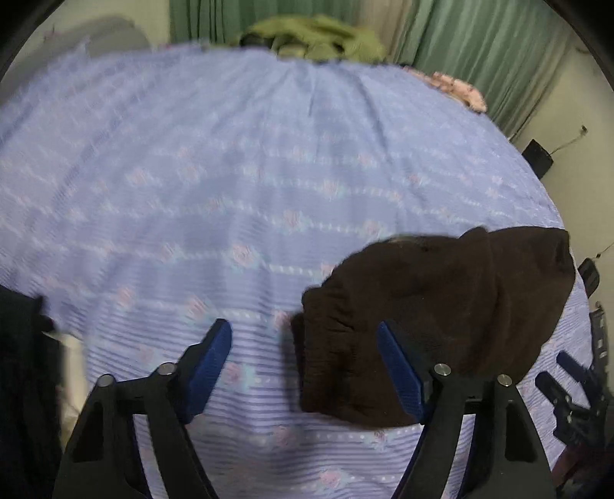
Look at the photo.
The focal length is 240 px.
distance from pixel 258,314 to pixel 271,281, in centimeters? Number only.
3.3

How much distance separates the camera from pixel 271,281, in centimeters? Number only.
21.4

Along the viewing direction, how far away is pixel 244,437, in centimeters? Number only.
15.3

